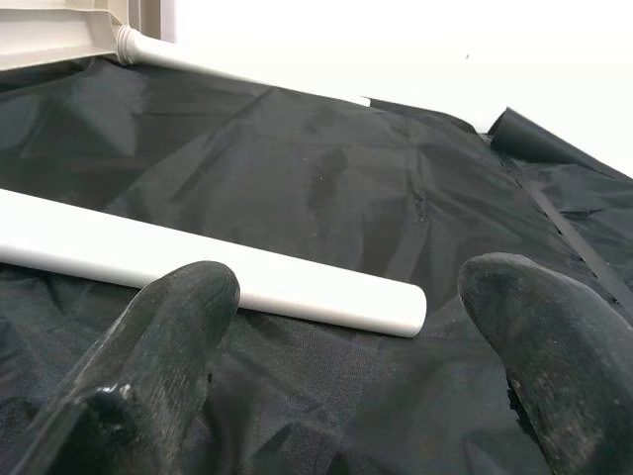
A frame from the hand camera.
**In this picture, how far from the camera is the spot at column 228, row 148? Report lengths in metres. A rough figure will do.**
Roughly 0.33 metres.

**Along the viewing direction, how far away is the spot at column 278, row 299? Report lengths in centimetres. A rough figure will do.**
Roughly 17 centimetres.

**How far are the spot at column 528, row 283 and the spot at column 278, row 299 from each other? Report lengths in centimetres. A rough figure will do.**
Roughly 11 centimetres.

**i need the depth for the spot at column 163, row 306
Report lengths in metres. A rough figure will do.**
Roughly 0.07 metres.

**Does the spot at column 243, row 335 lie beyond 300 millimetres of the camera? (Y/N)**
N.

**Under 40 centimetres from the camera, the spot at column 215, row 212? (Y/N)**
Y.

